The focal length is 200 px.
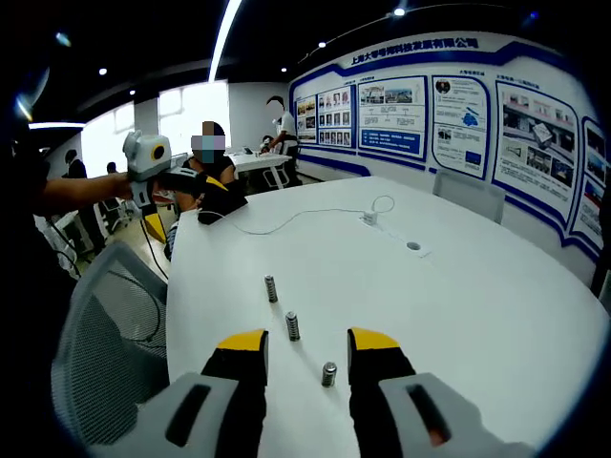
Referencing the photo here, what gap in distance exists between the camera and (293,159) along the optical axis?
2644 mm

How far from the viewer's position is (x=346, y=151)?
10.115ft

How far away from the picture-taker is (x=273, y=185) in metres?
2.545

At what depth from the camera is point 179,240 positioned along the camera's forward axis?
0.551 m

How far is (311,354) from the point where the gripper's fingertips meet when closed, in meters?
0.164

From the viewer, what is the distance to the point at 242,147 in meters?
4.138

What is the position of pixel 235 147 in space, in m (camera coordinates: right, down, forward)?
(-1.686, -2.040, 4.089)

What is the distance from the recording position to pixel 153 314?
0.299 metres

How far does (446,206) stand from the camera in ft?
2.555

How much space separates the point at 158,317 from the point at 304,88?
181.70 inches

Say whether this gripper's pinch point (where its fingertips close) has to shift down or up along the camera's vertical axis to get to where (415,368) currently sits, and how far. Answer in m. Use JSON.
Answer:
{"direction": "down", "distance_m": 0.125}

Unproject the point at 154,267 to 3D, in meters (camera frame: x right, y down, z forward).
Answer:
(-1.608, 0.326, 1.627)

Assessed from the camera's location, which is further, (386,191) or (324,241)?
(386,191)

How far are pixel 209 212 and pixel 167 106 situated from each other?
4.512 metres

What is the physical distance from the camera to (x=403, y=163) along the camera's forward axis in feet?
7.264

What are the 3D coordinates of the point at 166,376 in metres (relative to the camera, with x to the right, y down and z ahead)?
(-0.262, 0.258, 0.231)

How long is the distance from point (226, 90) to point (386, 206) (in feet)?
15.311

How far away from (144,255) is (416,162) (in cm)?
344.8

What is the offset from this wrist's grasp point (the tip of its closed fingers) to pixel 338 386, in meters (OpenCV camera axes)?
(0.034, 0.131, 0.078)

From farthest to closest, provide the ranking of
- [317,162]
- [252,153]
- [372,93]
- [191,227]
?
[317,162], [252,153], [372,93], [191,227]

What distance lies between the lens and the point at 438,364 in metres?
0.204

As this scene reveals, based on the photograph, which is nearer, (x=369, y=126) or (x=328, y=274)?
(x=328, y=274)

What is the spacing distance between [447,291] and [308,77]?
443.9 centimetres

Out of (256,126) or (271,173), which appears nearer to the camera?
(271,173)

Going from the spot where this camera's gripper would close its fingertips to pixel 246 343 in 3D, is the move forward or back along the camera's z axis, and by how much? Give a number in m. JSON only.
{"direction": "back", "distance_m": 0.040}

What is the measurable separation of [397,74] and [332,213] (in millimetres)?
2383

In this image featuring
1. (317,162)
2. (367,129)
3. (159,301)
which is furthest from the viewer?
(317,162)
